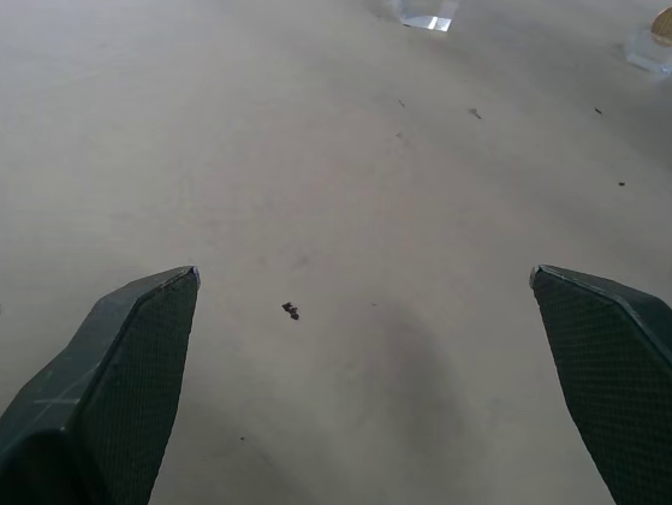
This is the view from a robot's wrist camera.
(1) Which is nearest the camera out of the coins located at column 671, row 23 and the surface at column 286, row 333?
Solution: Pretty sure it's the surface at column 286, row 333.
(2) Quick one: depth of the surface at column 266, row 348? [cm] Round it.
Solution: That's 12 centimeters.
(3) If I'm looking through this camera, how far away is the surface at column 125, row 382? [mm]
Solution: 65 millimeters from the camera.
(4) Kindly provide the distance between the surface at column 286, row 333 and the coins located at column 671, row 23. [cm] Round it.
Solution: Close to 34 centimeters.
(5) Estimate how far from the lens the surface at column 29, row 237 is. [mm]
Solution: About 127 millimeters.
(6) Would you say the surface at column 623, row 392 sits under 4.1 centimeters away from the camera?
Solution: nope
